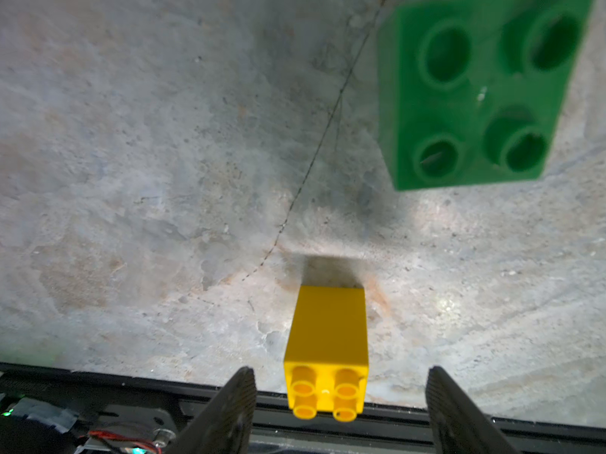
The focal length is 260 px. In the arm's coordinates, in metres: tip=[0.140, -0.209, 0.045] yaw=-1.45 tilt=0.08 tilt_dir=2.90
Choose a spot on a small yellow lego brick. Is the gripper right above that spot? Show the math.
Small yellow lego brick: at (328, 334)
Spot straight below the gripper: (340, 376)
Gap right in the picture ≈ -0.005 m
Gap up in the picture ≈ 0.008 m
Picture right, in the arm's axes = (cos(yaw), sin(yaw)) = (cos(-1.45), sin(-1.45)) = (0.121, -0.993)
Picture up, in the arm's axes = (-sin(yaw), cos(yaw)) = (0.993, 0.121)
Move = gap right × picture right + gap up × picture up = -0.005 × (0.121, -0.993) + 0.008 × (0.993, 0.121) = (0.007, 0.006) m
New position = tip + move = (0.140, -0.209) + (0.007, 0.006) = (0.147, -0.203) m
Distance to move = √(0.007² + 0.006²) = 0.009 m
Lined up (within 0.02 m)? 0.009 < 0.02, so yes
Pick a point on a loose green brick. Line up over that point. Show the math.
Loose green brick: at (469, 90)
Spot straight below the gripper: (340, 376)
Gap right in the picture ≈ 0.025 m
Gap up in the picture ≈ 0.090 m
Picture right, in the arm's axes = (cos(yaw), sin(yaw)) = (cos(-1.45), sin(-1.45)) = (0.121, -0.993)
Picture up, in the arm's axes = (-sin(yaw), cos(yaw)) = (0.993, 0.121)
Move = gap right × picture right + gap up × picture up = 0.025 × (0.121, -0.993) + 0.090 × (0.993, 0.121) = (0.092, -0.014) m
New position = tip + move = (0.140, -0.209) + (0.092, -0.014) = (0.232, -0.223) m
Distance to move = √(0.092² + (-0.014)²) = 0.093 m
Already lined up (within 0.02 m)? 0.093 ≥ 0.02, so no
